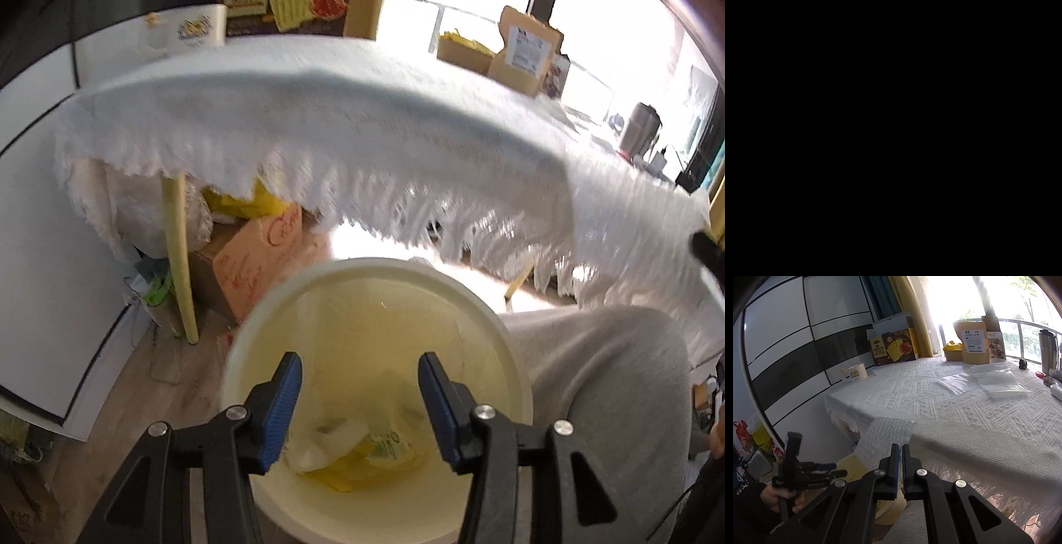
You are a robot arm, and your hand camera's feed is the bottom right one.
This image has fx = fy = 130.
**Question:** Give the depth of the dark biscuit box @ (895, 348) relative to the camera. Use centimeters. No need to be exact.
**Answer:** 74 cm.

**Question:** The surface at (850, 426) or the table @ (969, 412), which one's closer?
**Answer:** The table @ (969, 412).

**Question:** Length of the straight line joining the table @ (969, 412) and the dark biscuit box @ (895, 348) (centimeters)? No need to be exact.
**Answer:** 71 cm.

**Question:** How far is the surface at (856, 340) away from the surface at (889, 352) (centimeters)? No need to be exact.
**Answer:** 32 cm.

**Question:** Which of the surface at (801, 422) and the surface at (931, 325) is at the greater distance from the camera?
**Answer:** The surface at (931, 325).

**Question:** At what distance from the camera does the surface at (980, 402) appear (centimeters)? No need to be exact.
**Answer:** 20 cm.

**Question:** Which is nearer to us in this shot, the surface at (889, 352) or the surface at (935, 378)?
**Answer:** The surface at (935, 378).

